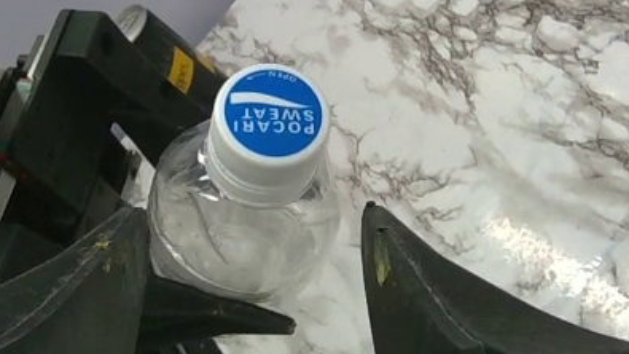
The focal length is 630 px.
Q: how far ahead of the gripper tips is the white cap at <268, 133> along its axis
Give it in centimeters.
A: approx. 1.9 cm
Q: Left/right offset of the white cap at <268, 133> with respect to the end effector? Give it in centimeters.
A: 0.4 cm right
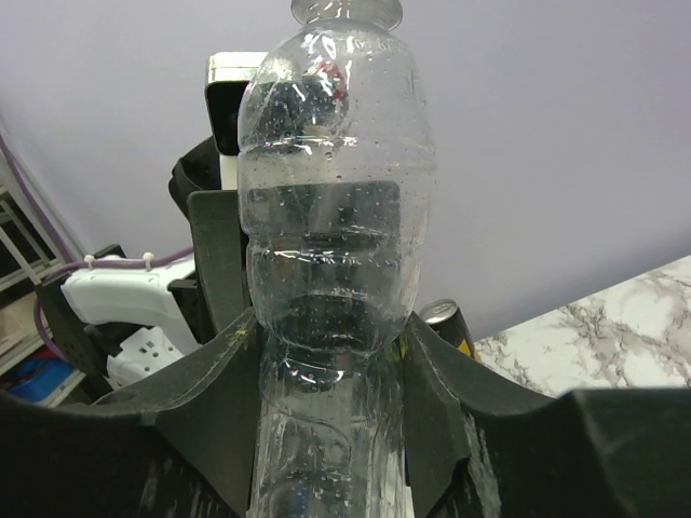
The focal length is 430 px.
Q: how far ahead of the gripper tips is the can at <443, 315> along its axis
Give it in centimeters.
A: approx. 21.0 cm
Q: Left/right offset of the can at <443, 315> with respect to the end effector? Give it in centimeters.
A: 12.7 cm right
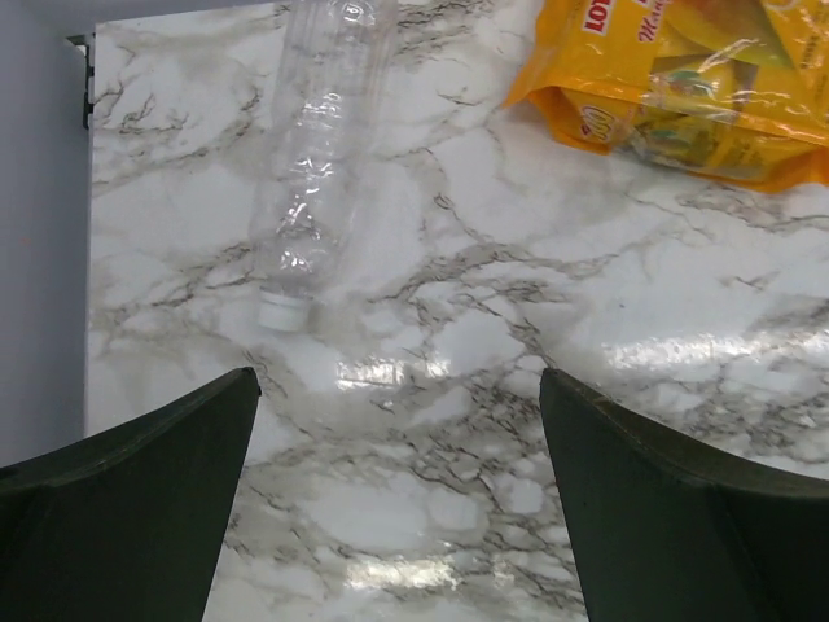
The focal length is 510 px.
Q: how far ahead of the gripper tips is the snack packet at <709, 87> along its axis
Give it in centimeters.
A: approx. 17.6 cm
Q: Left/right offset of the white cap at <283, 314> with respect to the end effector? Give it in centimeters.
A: 7.3 cm left
